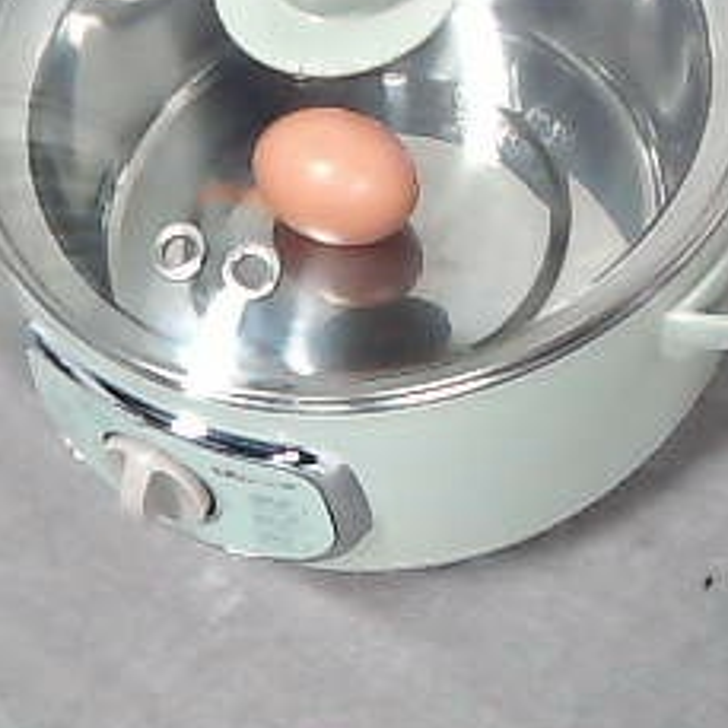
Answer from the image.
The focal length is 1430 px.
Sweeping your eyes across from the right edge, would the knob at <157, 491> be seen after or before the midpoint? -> After
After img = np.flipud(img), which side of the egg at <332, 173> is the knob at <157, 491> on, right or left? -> Left
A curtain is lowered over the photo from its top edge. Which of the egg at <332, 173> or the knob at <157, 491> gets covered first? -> The egg
